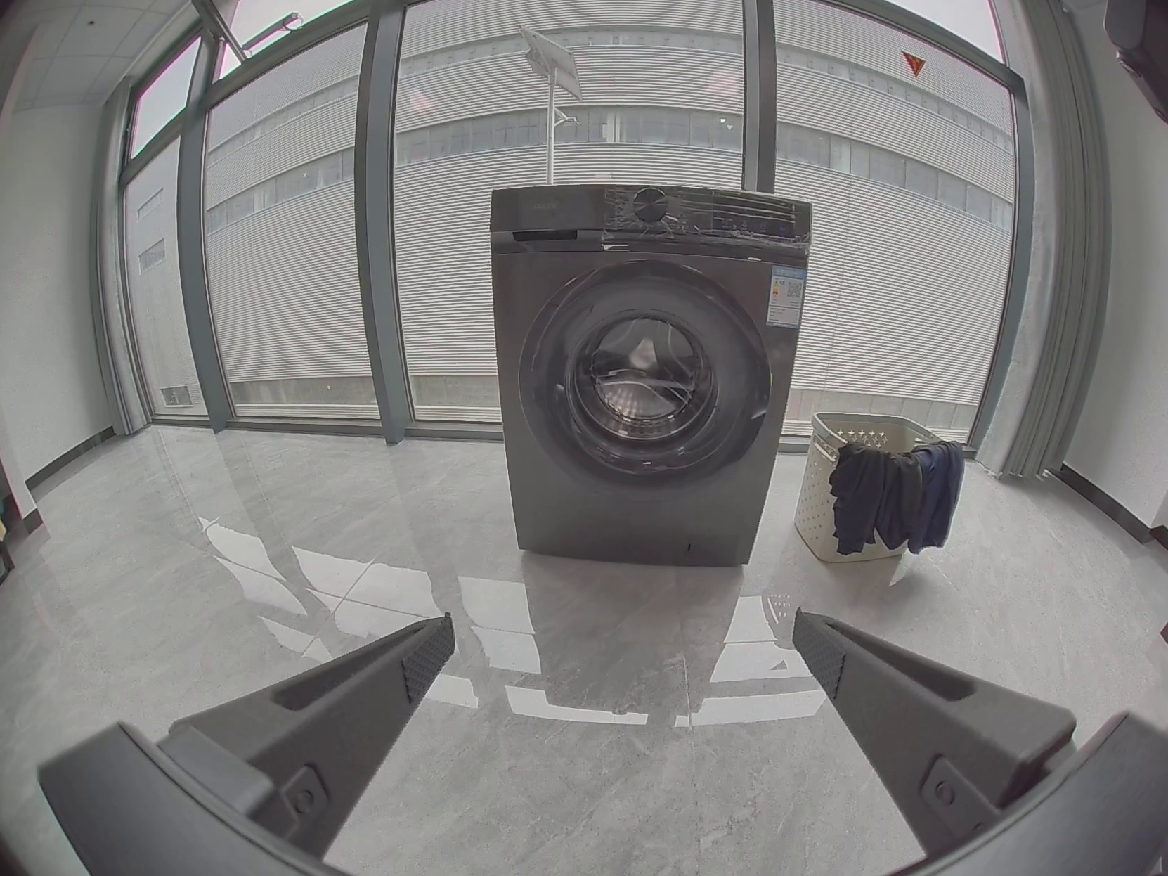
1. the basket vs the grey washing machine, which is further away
The farther one is the basket.
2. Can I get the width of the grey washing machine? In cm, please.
I'd estimate 57.5 cm.
